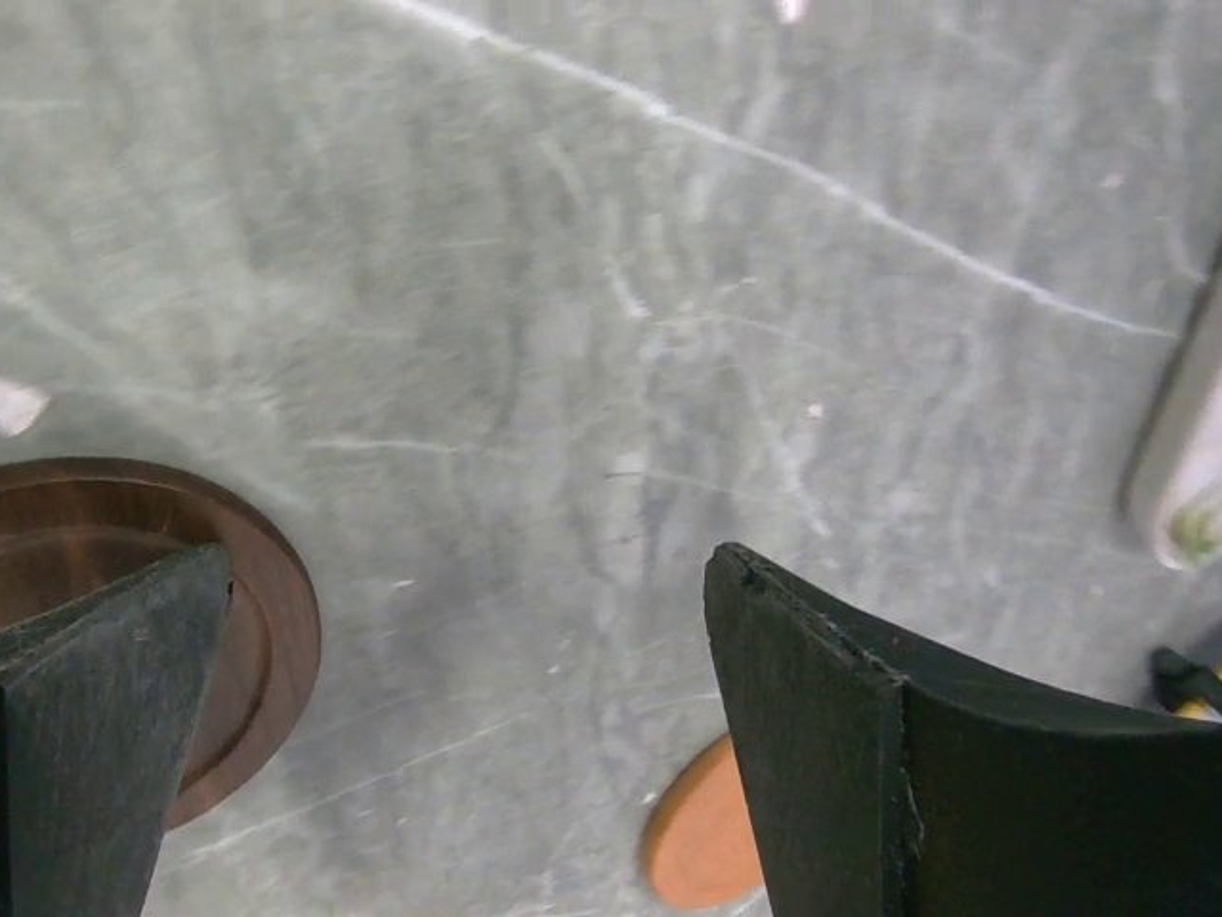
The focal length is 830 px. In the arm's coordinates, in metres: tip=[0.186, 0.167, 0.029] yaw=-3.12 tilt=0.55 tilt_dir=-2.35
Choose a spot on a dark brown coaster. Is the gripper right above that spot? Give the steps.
Dark brown coaster: pixel (21, 535)
Going straight down, the gripper lands at: (412, 486)
Error right in the picture ≈ -0.070 m
Error up in the picture ≈ 0.011 m, after correcting for the viewing angle (in raw pixels, the point is below the landing spot)
Picture right, in the arm's axes = (cos(yaw), sin(yaw)) = (cos(-3.12), sin(-3.12)) = (-1.000, -0.022)
Picture up, in the arm's axes = (-sin(yaw), cos(yaw)) = (0.022, -1.000)
Move = error right × picture right + error up × picture up = -0.070 × (-1.000, -0.022) + 0.011 × (0.022, -1.000) = (0.070, -0.009) m
New position = tip + move = (0.186, 0.167) + (0.070, -0.009) = (0.256, 0.158) m
Length of the move = √(0.070² + (-0.009)²) = 0.071 m
Lined up (within 0.02 m)? 0.071 ≥ 0.02, so no
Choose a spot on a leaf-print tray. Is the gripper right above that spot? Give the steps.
Leaf-print tray: pixel (1207, 495)
Going straight down, the gripper lands at: (412, 486)
Error right in the picture ≈ 0.337 m
Error up in the picture ≈ -0.087 m
Picture right, in the arm's axes = (cos(yaw), sin(yaw)) = (cos(-3.12), sin(-3.12)) = (-1.000, -0.022)
Picture up, in the arm's axes = (-sin(yaw), cos(yaw)) = (0.022, -1.000)
Move = error right × picture right + error up × picture up = 0.337 × (-1.000, -0.022) + (-0.087) × (0.022, -1.000) = (-0.339, 0.080) m
New position = tip + move = (0.186, 0.167) + (-0.339, 0.080) = (-0.153, 0.247) m
Length of the move = √((-0.339)² + 0.080²) = 0.348 m
Lined up (within 0.02 m)? 0.348 ≥ 0.02, so no
